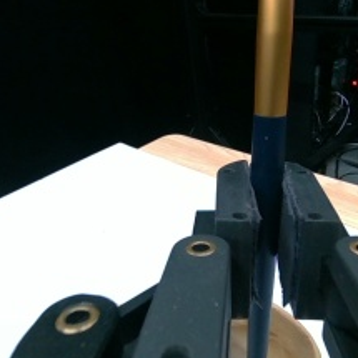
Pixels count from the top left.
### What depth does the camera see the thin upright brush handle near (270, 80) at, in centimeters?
8.1 centimeters.

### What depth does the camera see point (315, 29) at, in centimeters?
96.3 centimeters.

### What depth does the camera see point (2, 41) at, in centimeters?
81.8 centimeters.

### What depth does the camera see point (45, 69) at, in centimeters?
89.4 centimeters.

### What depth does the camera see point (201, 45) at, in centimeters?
123.5 centimeters.

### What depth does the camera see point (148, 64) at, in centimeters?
113.3 centimeters.

